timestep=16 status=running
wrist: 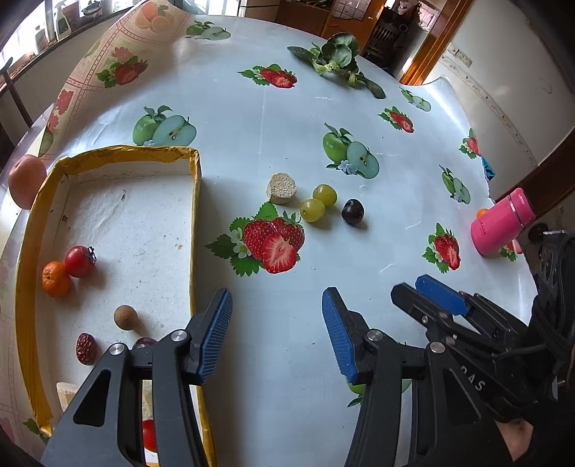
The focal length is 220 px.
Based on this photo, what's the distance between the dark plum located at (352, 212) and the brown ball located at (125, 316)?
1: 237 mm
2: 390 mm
1: 237 mm
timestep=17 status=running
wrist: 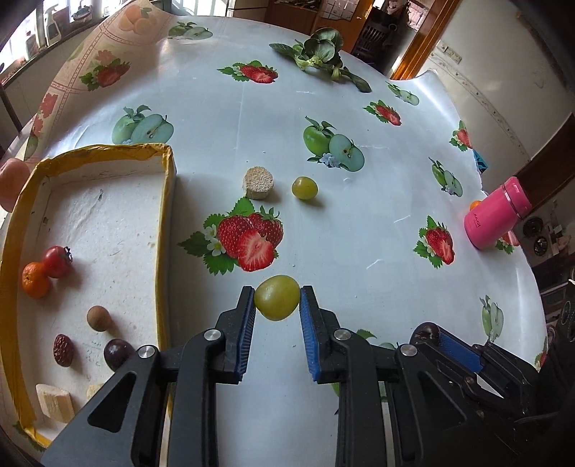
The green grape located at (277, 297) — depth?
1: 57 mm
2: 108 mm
2: 108 mm
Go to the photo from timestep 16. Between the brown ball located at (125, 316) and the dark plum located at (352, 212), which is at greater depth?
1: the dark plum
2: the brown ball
1: the dark plum
